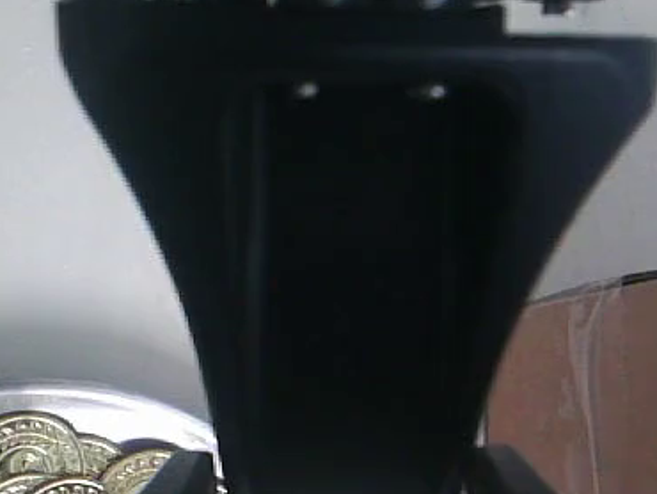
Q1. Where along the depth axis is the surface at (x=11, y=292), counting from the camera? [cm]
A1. 26.2 cm.

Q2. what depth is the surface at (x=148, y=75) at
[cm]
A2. 7.5 cm.

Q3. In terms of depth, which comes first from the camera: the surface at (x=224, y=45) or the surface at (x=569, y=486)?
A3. The surface at (x=224, y=45).

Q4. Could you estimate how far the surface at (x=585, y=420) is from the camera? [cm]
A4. 27.6 cm.

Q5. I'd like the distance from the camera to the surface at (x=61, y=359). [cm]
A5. 26.4 cm.

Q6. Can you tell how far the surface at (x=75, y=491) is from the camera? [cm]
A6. 25.0 cm.

